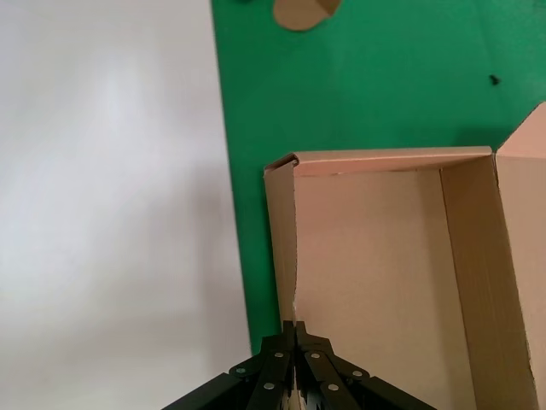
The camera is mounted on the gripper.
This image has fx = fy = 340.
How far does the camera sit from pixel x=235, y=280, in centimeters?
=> roughly 23.7 cm
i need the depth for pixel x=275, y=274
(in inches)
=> roughly 9.7 in
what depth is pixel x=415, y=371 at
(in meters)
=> roughly 0.265 m
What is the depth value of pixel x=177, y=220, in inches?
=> roughly 9.1 in
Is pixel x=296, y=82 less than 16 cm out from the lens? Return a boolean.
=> false
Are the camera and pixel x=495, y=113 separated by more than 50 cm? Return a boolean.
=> false
